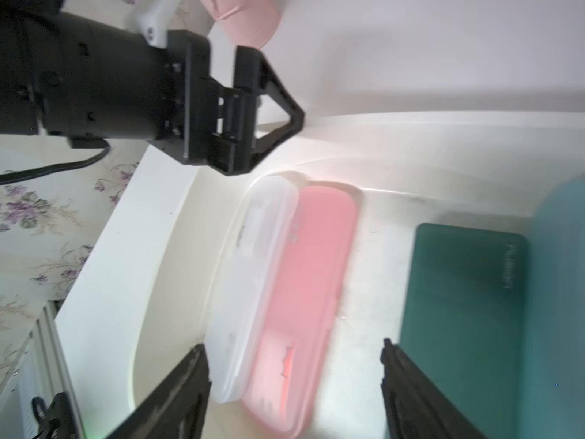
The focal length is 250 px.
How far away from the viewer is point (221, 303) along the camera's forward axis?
0.29m

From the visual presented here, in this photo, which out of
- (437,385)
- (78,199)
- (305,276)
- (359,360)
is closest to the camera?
(437,385)

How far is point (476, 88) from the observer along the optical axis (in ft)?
0.73

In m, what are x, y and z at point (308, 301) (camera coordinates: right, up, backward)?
(0.015, -0.074, -0.238)

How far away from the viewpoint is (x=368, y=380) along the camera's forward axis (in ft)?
0.66

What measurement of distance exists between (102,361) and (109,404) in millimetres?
61

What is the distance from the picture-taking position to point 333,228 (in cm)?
24.1

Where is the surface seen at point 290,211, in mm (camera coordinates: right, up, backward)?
(-2, 9, -272)

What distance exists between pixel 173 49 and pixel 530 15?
0.976 feet

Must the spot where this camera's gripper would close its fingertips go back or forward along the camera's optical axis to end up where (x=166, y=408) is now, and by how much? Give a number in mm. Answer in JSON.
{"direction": "back", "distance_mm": 25}

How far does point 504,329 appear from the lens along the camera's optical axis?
0.16 metres

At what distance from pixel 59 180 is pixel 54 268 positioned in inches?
7.38

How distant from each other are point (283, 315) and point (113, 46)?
22.7cm

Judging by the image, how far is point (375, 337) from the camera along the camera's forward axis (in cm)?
20.5

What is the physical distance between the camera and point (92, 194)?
1.722 feet

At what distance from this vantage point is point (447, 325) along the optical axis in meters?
0.17

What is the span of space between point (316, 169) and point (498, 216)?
156 mm

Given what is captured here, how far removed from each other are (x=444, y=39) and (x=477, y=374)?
27.8 centimetres

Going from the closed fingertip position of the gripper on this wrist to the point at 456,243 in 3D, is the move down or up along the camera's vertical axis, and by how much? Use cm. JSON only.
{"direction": "up", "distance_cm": 3.4}

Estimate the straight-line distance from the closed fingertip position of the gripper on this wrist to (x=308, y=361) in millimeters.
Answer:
145

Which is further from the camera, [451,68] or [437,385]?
[451,68]

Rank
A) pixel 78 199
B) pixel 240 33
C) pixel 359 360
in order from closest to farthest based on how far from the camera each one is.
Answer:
pixel 359 360 < pixel 240 33 < pixel 78 199

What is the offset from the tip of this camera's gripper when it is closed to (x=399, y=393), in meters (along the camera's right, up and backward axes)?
(0.032, -0.003, 0.013)

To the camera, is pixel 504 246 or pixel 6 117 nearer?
pixel 6 117

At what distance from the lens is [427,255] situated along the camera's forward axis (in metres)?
0.19

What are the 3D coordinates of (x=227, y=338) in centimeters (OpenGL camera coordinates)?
(-7.3, -12.4, -27.4)

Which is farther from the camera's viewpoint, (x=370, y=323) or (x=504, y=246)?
(x=370, y=323)
